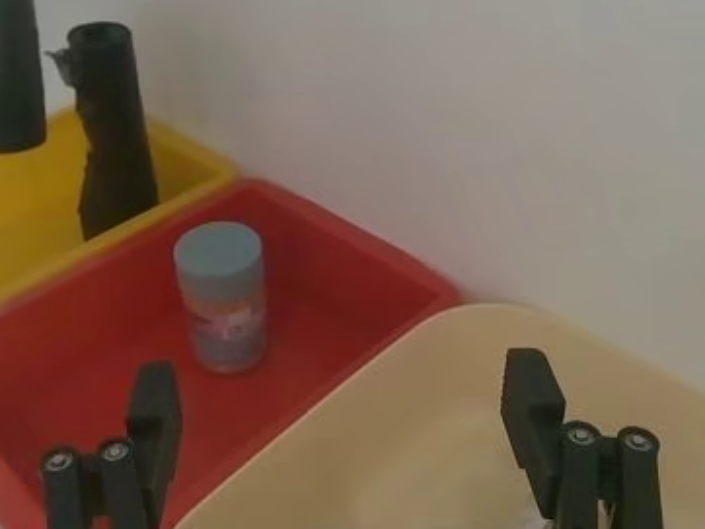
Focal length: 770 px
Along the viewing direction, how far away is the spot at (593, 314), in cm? I'd say 37.6 cm.
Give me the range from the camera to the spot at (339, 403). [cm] Somewhere near 35.7 cm.
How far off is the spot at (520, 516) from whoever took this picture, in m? Maybe 0.384 m.
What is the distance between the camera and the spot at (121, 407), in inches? Estimated at 17.3 in.
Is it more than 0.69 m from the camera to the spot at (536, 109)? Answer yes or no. No
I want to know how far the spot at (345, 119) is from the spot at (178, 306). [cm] Just about 16.8 cm.
